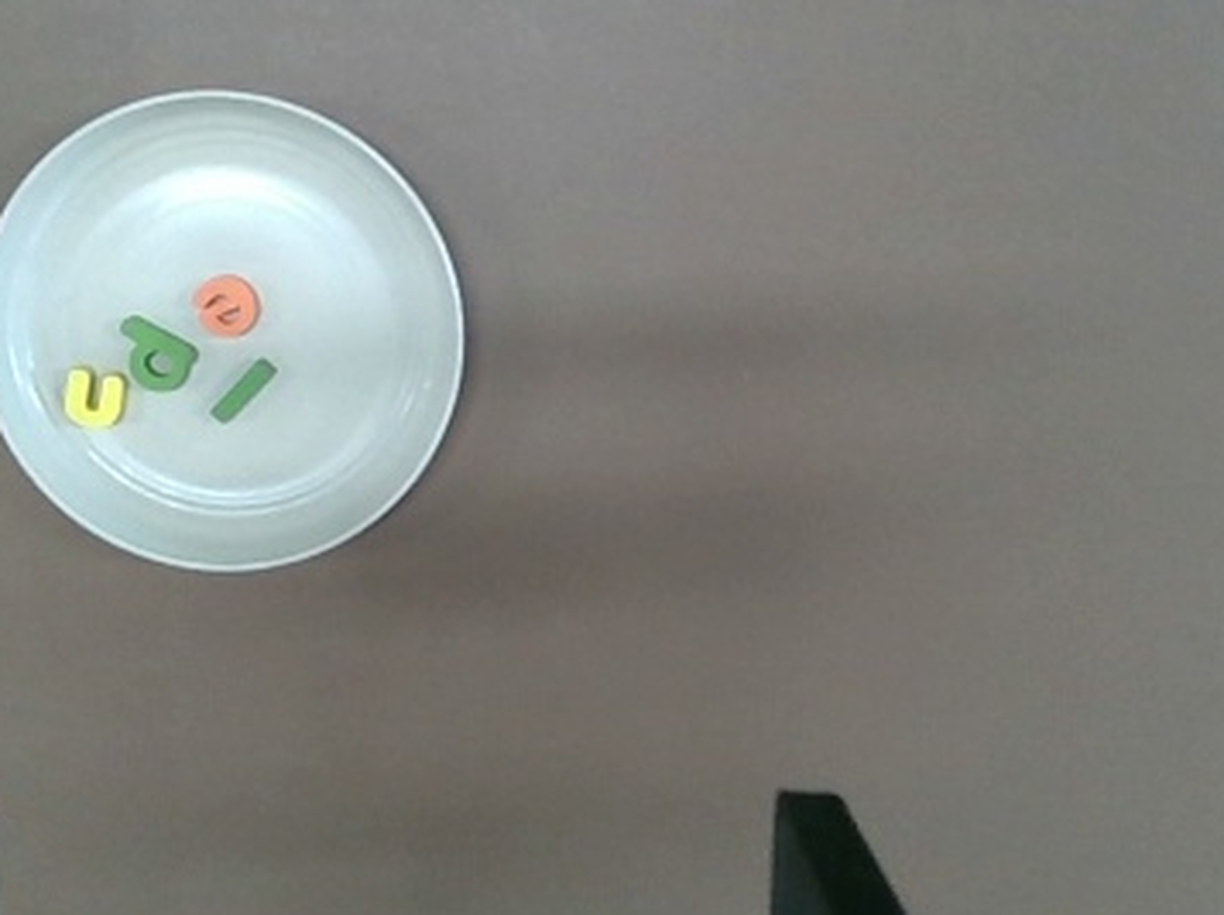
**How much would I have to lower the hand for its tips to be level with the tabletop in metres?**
0.404 m

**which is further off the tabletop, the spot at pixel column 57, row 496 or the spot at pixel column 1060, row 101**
The spot at pixel column 57, row 496

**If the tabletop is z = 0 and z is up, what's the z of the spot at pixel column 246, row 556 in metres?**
0.021 m

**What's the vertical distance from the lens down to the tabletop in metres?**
0.557 m

